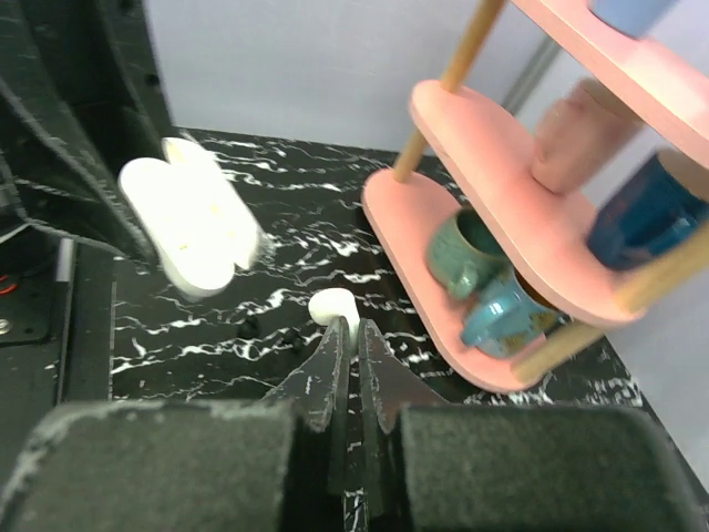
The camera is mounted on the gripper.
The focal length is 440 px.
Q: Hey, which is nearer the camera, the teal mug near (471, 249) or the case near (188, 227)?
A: The case
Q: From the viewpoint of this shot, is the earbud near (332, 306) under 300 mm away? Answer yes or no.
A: Yes
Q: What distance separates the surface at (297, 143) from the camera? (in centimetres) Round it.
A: Approx. 73 cm
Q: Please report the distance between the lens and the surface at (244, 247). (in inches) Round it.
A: Approx. 7 in
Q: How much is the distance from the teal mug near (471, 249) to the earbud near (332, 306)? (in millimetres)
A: Approx. 410 mm
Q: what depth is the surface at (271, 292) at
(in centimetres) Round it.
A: Approx. 53 cm
